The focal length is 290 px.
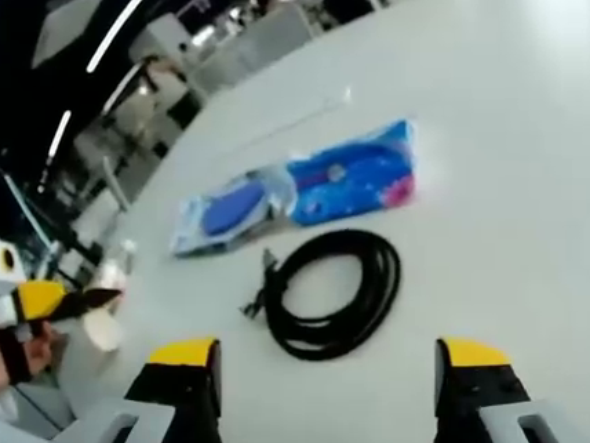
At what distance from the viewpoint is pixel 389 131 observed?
24.4cm

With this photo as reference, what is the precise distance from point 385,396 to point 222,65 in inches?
50.00

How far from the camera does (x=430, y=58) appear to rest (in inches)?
13.98

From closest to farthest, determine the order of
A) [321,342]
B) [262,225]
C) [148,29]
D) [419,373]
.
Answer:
[419,373], [321,342], [262,225], [148,29]

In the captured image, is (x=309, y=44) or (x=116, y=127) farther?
(x=116, y=127)

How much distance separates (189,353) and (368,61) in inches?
21.01

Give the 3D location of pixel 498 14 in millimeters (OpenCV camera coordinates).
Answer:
(362, -379, 334)

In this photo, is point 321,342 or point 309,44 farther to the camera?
point 309,44

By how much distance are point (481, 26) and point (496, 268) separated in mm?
446

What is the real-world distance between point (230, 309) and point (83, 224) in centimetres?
222.5

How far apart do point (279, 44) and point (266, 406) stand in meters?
1.145

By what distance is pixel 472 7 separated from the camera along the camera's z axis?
1.330 feet

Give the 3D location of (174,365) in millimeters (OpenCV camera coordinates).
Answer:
(-41, 48, 84)

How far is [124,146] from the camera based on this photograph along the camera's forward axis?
14.236 feet

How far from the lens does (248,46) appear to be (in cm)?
101.8

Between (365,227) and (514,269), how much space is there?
0.125 m

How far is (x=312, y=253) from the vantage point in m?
0.244

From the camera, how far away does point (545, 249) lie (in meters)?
0.133

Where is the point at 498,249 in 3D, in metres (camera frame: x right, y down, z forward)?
(0.131, 0.019, 0.156)

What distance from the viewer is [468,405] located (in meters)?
0.055

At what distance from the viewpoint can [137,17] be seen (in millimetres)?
3374

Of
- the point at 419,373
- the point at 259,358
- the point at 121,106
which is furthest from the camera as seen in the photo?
the point at 121,106
